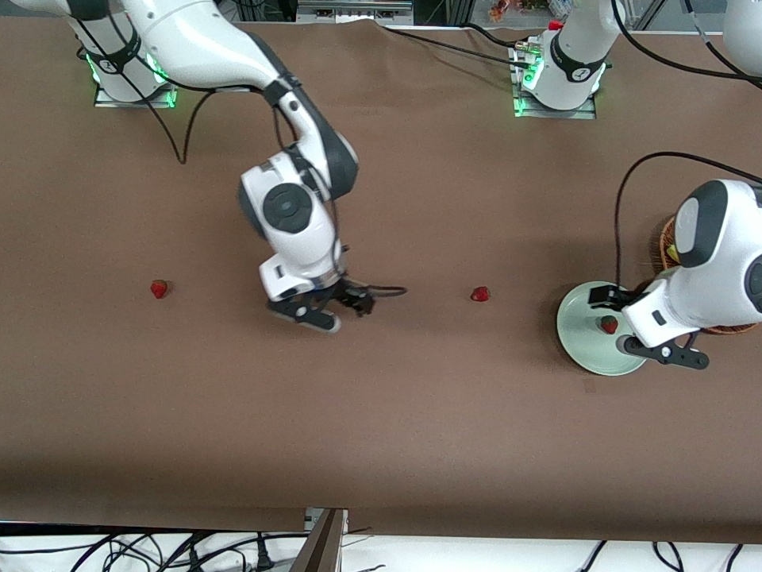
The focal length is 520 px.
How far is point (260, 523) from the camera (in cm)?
96.2
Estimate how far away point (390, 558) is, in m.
0.949
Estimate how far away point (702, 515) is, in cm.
96.7
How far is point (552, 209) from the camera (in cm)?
117.0
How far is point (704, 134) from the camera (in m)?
1.231
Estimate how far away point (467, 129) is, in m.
1.231
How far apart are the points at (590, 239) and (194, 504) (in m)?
0.987
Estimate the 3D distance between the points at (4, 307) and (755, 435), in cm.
154.5
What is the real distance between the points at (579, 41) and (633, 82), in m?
0.307
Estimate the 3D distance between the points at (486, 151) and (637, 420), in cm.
65.8
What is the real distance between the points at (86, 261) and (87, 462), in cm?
41.9
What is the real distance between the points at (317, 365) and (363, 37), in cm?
82.4
